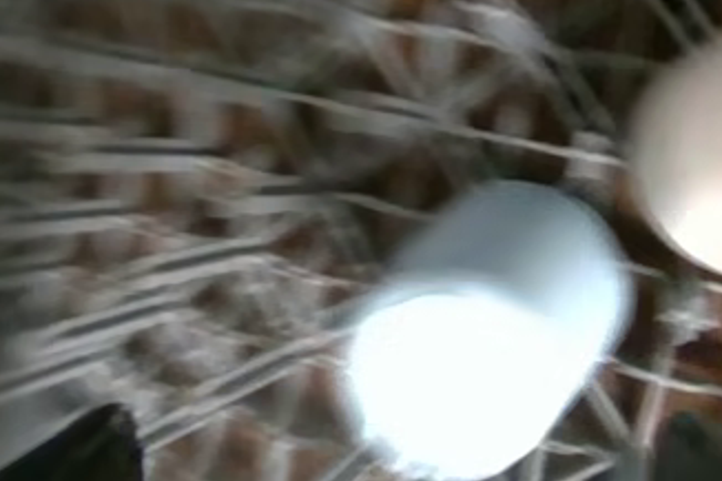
Report the distance the round white plastic cup seen at (494, 318) lies ahead of the fingertips along the gripper's heading.
7.7 cm
Which way must you shift to be aligned with the round white plastic cup seen at (494, 318): left or right?
Right
